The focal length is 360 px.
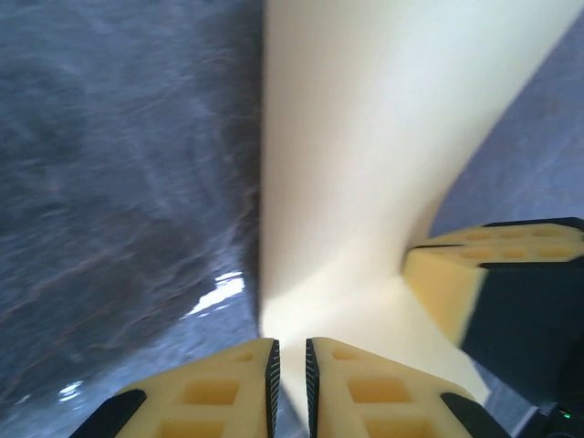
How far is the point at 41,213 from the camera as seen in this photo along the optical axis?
77 mm

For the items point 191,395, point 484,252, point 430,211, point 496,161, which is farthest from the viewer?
point 496,161

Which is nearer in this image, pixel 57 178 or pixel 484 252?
pixel 57 178

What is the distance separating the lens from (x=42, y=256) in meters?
0.078

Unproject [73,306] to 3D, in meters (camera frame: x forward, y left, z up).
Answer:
(0.084, 0.051, -0.020)

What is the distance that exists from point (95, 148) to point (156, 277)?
1.41 inches

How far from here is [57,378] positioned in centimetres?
8.5

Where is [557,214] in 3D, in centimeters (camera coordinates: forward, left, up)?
(27.0, -20.5, 0.4)

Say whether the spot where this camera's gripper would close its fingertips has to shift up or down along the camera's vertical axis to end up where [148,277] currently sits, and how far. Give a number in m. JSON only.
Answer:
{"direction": "up", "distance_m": 0.020}

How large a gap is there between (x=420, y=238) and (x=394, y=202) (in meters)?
0.029

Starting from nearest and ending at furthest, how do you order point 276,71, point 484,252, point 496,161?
1. point 276,71
2. point 484,252
3. point 496,161

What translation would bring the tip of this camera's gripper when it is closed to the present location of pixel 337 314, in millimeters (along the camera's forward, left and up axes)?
(49, -18, -3)

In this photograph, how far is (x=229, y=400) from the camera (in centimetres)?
7.0

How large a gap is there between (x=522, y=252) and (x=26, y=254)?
5.99 inches

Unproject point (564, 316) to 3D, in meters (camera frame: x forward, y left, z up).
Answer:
(0.116, -0.090, -0.031)

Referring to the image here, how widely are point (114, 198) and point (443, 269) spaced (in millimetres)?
117

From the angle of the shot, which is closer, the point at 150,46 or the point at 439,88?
the point at 150,46

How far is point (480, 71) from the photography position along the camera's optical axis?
16.6cm

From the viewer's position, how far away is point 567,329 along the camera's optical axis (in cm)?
11.6

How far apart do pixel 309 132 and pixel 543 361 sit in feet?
0.368

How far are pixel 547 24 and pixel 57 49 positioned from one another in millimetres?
238

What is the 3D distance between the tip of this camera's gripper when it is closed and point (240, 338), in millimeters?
28

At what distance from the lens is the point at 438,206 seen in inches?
6.65

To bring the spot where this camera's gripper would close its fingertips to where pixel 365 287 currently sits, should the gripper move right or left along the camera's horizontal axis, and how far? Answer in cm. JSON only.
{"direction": "right", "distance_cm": 3.1}

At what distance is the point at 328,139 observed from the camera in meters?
0.118

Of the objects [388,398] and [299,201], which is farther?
[299,201]

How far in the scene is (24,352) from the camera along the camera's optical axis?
0.263 feet
